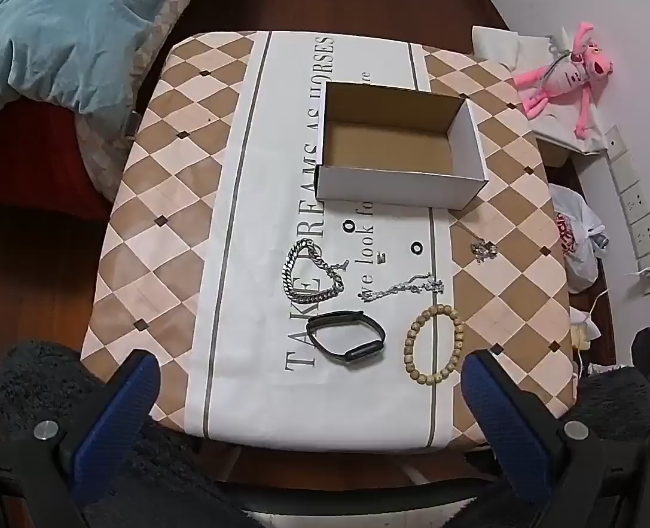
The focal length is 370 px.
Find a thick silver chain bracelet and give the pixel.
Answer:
[312,272]

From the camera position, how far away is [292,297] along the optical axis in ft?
1.22

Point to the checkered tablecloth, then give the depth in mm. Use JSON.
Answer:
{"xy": [162, 174], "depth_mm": 405}

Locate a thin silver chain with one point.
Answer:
(405,287)

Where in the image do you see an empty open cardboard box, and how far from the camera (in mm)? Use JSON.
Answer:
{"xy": [400, 144], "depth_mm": 438}

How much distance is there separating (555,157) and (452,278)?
77.1 centimetres

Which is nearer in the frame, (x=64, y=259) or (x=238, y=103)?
(x=238, y=103)

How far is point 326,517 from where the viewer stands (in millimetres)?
321

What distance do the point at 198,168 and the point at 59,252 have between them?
2.289 feet

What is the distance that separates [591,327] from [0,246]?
1.64 meters

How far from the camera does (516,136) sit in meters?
0.47

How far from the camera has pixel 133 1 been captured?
0.41 meters

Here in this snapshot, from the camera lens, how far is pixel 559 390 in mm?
354

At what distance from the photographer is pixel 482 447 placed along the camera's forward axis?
359mm

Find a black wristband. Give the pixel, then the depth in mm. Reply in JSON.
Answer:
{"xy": [346, 336], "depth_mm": 363}

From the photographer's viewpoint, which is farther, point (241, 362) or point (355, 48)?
point (355, 48)

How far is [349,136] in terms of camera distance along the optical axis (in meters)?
0.44

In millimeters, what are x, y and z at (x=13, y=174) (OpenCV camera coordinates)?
(-622, -170, 520)

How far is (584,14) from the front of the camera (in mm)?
682

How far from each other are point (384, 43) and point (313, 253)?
37.6 centimetres

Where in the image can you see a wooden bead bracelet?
(432, 342)

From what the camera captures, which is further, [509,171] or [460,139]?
[509,171]

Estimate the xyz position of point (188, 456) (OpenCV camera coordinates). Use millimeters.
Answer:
(-133, 194, 312)
